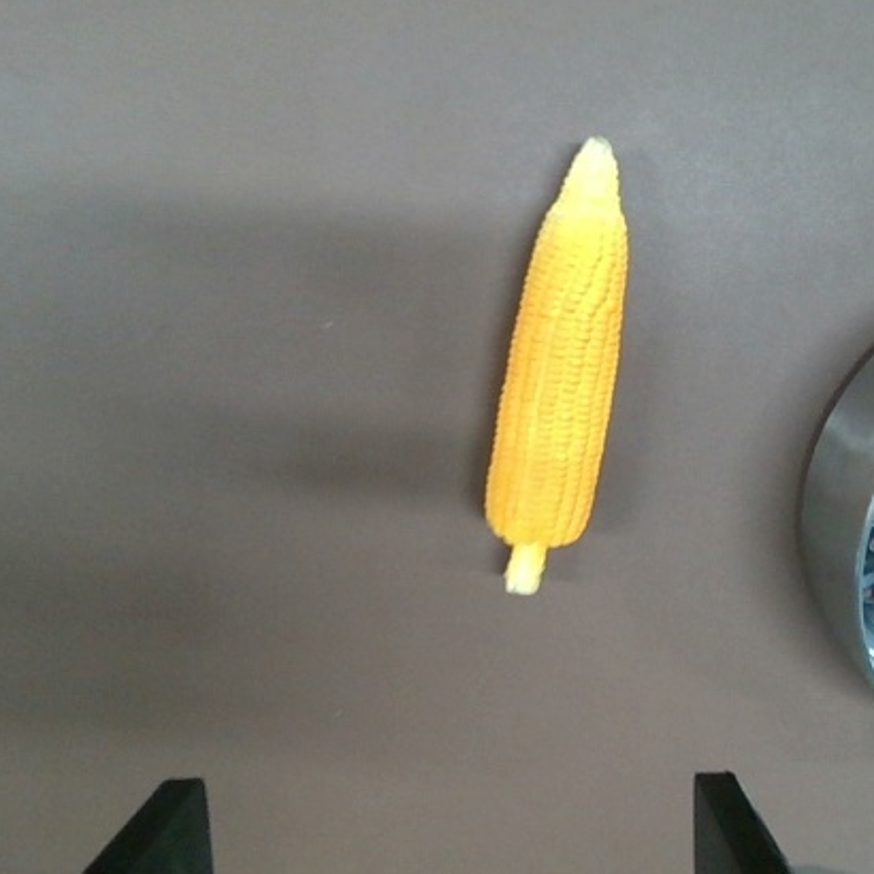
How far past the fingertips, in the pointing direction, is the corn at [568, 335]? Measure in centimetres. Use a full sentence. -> The along-axis distance from the fingertips to the corn at [568, 335] works out to 19.7 cm.
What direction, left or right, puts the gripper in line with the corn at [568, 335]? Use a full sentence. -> To line up with the corn at [568, 335], the gripper must shift right.
